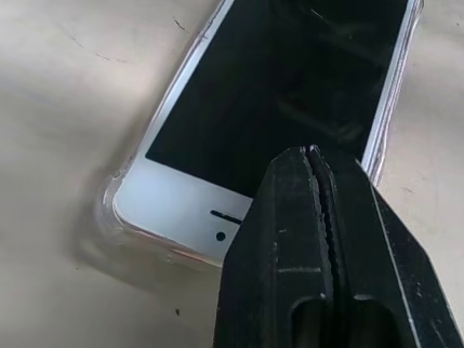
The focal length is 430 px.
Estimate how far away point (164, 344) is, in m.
0.09
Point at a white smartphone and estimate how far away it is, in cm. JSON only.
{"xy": [269, 81], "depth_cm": 12.2}
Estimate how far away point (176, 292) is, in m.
0.10
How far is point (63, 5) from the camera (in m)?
0.13
